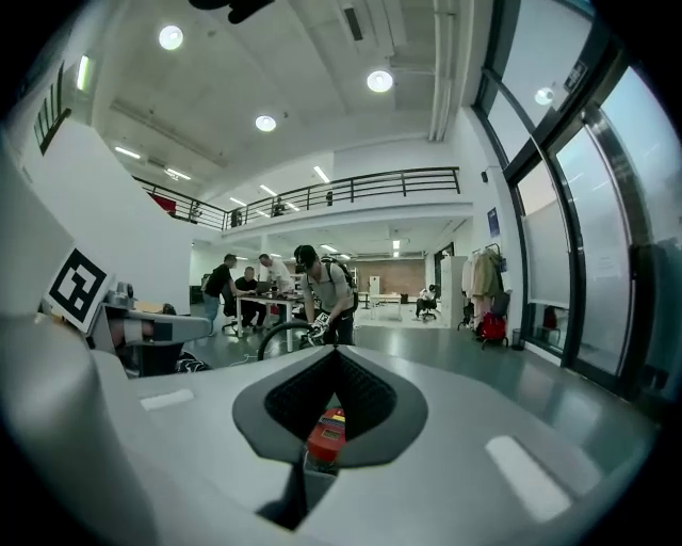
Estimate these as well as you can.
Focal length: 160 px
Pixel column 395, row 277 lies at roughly 6.66 m from the camera.
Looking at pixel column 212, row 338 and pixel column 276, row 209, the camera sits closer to pixel column 212, row 338.
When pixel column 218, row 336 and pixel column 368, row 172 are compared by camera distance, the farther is pixel column 368, row 172.
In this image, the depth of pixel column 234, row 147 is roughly 4.02 m.
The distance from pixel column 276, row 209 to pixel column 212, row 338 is 3.76 m.
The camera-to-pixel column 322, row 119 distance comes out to 3.57 m.
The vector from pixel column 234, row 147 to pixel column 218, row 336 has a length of 5.64 m.
